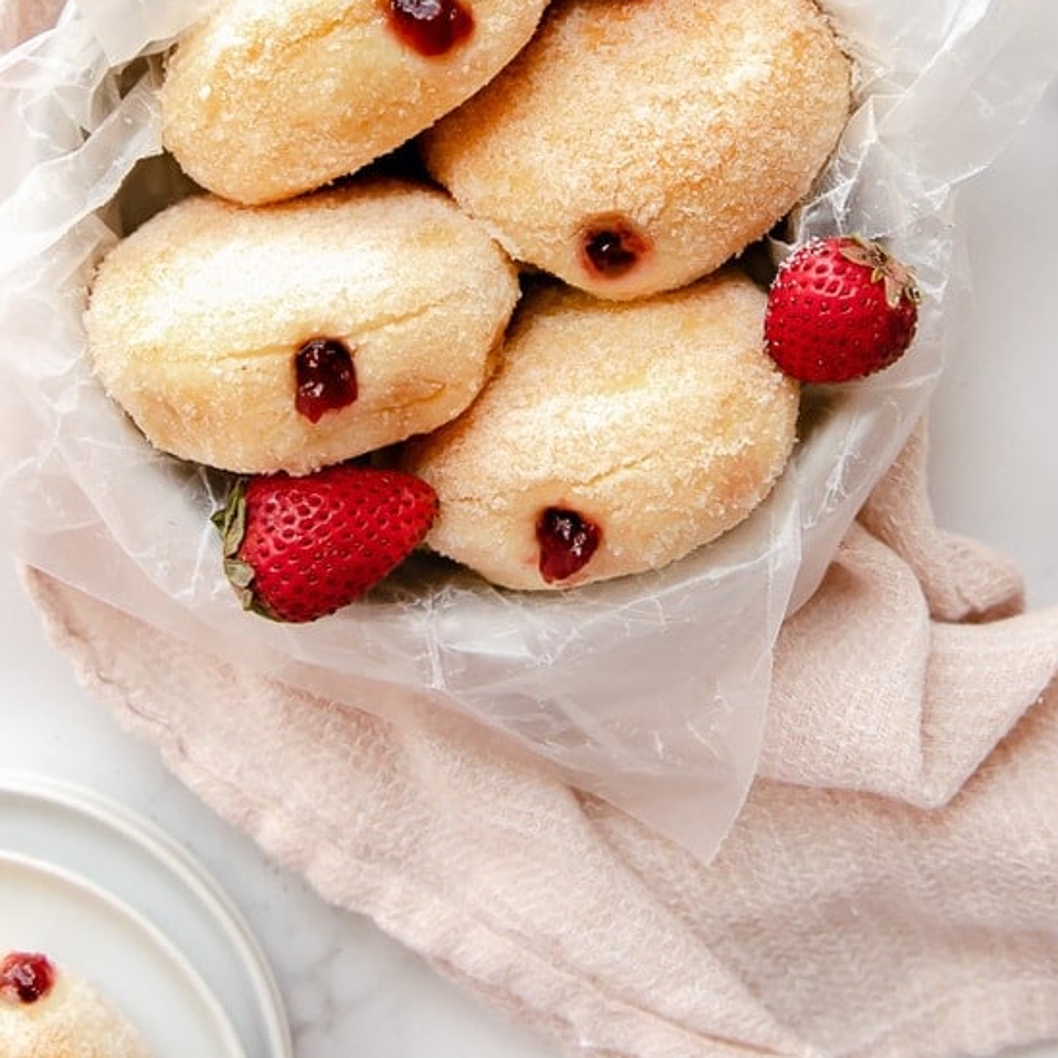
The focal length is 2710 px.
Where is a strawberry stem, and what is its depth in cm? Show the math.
Position in the image: (234, 538)
Edge pixels: (232, 480), (245, 608)
Size in pixels = sqrt((245 - 232)^2 + (608 - 480)^2) = 129 px
Real size: about 2.8 cm
Distance = focal length * real size / size in pixels = 2710 * 2.8 / 129 = 58.8 cm
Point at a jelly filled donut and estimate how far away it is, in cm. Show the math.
Position in the image: (299, 324)
Edge pixels: (89, 351), (517, 291)
Size in pixels = sqrt((517 - 89)^2 + (351 - 291)^2) = 432 px
Real size: about 9.0 cm
Distance = focal length * real size / size in pixels = 2710 * 9.0 / 432 = 56.5 cm
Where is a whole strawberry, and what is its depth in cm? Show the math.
Position in the image: (320, 536)
Edge pixels: (224, 567), (438, 500)
Size in pixels = sqrt((438 - 224)^2 + (567 - 500)^2) = 224 px
Real size: about 4.7 cm
Distance = focal length * real size / size in pixels = 2710 * 4.7 / 224 = 56.9 cm
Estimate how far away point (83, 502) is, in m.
0.61
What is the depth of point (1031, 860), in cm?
64.6
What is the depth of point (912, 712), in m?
0.63
